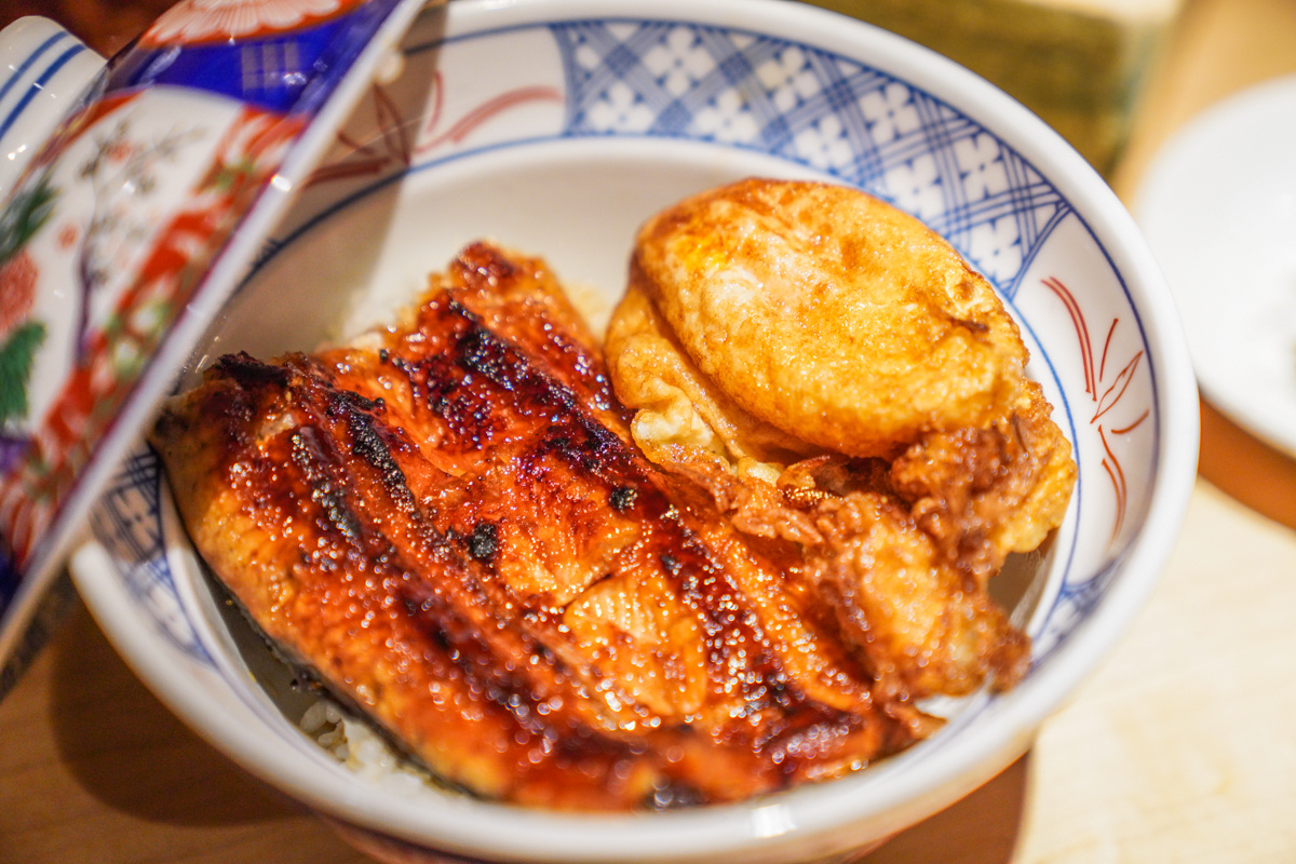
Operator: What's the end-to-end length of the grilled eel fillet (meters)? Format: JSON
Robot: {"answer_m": 0.103}
